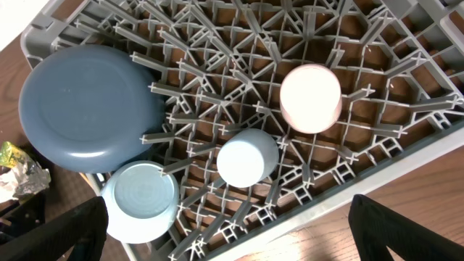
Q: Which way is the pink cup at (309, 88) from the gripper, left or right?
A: Going by the photo, right.
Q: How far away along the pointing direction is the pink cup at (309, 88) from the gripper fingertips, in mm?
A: The pink cup at (309, 88) is 156 millimetres ahead.
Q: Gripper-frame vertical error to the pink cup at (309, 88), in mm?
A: That's 12 millimetres up, gripper frame.
